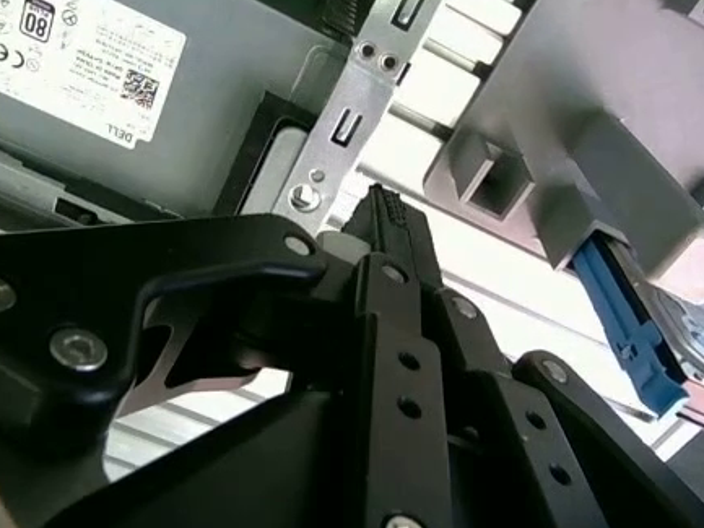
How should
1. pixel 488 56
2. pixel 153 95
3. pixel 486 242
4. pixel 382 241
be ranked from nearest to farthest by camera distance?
pixel 382 241 → pixel 153 95 → pixel 488 56 → pixel 486 242

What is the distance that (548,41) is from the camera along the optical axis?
33.3 cm

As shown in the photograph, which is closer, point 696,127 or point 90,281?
point 90,281

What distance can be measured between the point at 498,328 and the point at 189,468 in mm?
384

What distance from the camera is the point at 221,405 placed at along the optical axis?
468 mm

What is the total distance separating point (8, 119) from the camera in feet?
0.67

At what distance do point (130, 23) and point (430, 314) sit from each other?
13.1cm

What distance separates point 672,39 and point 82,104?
0.29m

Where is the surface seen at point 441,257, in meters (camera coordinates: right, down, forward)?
(0.056, -0.004, 0.408)

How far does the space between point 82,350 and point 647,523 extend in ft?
0.26

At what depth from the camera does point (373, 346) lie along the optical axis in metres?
0.09

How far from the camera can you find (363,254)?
13.4 centimetres

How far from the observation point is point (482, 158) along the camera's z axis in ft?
1.09

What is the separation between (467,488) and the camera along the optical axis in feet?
0.28

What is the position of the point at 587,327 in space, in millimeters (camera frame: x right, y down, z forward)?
(158, 43, 433)

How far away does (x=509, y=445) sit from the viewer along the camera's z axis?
0.09 meters

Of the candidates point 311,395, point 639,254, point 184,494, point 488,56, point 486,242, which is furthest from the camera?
point 486,242

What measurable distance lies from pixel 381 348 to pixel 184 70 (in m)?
0.14

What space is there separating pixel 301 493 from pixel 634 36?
33.0cm

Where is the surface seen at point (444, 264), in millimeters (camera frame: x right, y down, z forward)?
(59, 0, 410)

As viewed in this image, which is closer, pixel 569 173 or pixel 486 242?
pixel 569 173

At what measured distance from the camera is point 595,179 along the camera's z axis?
0.33 meters
